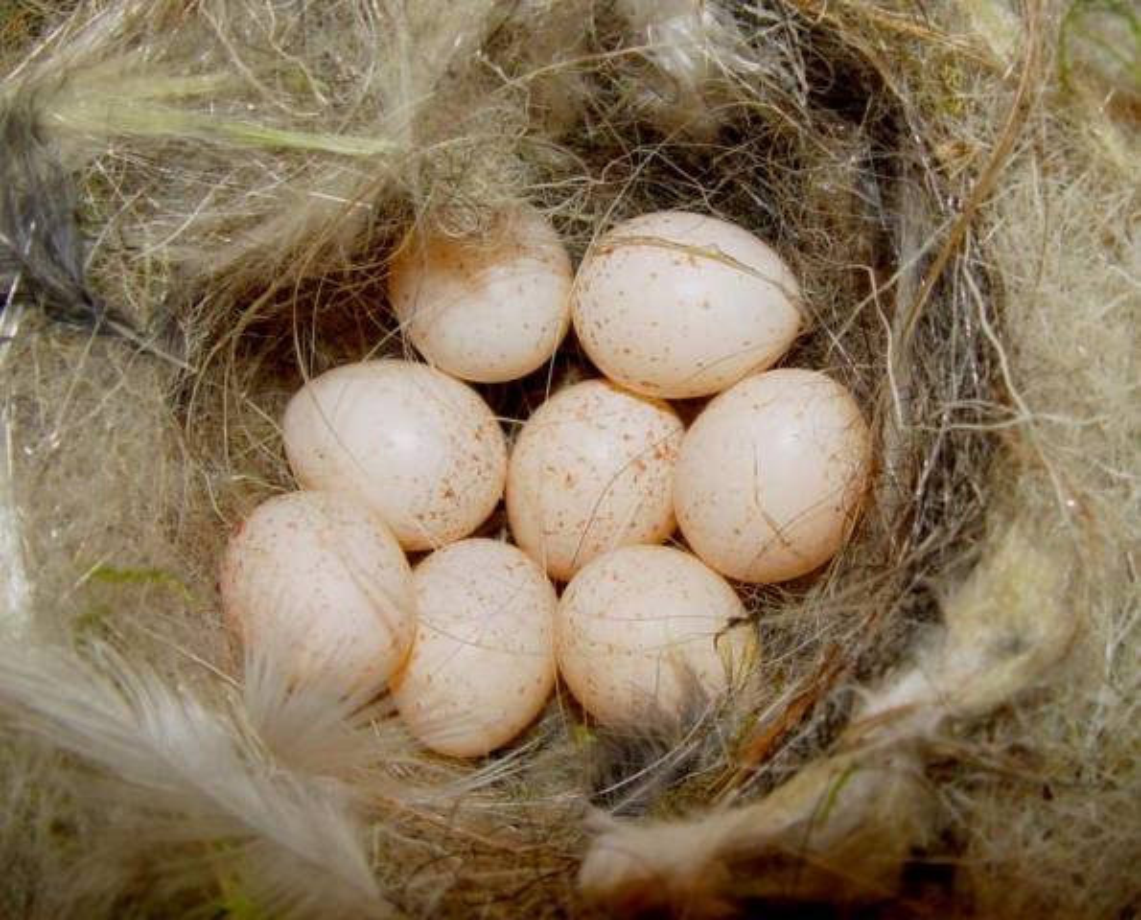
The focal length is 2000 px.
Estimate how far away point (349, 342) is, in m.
0.148
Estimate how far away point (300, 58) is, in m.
0.134
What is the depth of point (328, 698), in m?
0.127
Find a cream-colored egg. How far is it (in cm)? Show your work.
Pixel: (683, 305)
Edge pixels: (574, 301), (798, 309)
Apparent size = √((798 − 574)² + (309 − 301)²) = 224 px
Physical size ≈ 1.6 cm
Depth = focal length × physical size ÷ apparent size = 2000 × 1.6 ÷ 224 = 14.3 cm
